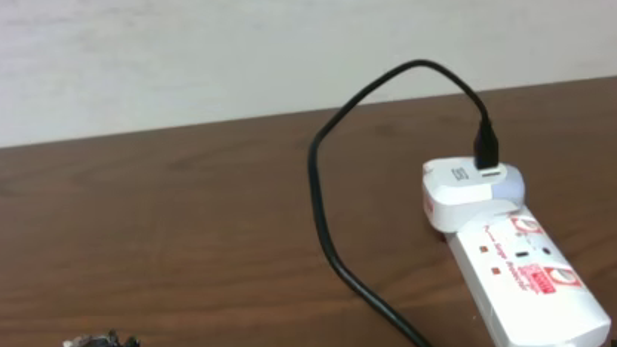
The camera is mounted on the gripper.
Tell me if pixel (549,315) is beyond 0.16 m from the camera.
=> Yes
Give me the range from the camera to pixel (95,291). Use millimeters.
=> It's roughly 365 mm from the lens.
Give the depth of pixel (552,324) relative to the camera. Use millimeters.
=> Close to 245 mm.
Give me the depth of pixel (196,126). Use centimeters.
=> Approximately 61.0 cm.
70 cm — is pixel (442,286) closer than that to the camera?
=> Yes
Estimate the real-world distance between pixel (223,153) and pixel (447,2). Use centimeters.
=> 31.1 cm or so.
